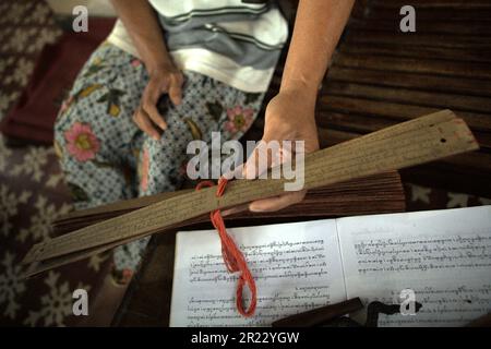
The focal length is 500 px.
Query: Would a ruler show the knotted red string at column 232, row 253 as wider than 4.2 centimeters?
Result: Nope.
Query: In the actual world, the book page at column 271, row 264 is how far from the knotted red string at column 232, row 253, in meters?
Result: 0.049 meters.
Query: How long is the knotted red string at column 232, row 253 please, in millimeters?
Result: 170 millimeters.
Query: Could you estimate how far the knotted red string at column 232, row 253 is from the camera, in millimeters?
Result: 607 millimeters.
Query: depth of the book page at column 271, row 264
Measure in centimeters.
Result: 61.0 centimeters.
